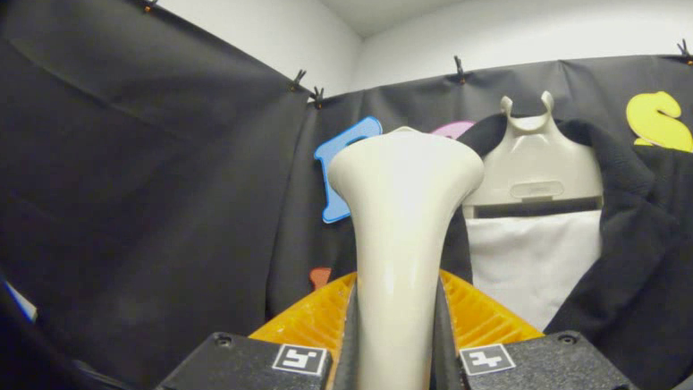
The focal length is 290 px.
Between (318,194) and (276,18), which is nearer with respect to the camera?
(318,194)

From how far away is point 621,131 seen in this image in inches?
17.00

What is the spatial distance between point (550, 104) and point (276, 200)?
79.0cm

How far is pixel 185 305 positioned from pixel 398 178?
2.357 feet

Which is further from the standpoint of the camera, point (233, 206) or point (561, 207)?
point (233, 206)

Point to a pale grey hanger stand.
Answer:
[534,167]

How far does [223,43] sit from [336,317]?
101.4cm

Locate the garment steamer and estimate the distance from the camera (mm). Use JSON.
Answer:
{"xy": [401, 225], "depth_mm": 121}

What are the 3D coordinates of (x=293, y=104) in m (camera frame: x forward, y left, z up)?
(1.014, 0.207, 0.377)

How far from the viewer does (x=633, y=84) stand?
1.391 ft

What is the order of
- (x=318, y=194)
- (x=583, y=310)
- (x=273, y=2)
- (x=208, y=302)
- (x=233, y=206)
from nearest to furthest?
(x=583, y=310)
(x=208, y=302)
(x=233, y=206)
(x=318, y=194)
(x=273, y=2)

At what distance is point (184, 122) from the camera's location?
0.683m

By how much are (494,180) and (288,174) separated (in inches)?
30.70

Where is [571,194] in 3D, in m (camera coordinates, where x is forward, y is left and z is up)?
(0.179, -0.178, -0.006)

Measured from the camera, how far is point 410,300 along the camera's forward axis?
10.5cm

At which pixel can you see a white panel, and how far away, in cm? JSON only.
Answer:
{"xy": [534, 266], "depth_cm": 17.3}

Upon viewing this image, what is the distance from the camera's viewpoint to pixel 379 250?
0.119 metres

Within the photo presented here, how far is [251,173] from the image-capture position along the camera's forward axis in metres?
0.835

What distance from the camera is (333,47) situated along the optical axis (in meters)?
1.731

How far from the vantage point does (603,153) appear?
0.539ft

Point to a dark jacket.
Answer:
(653, 260)
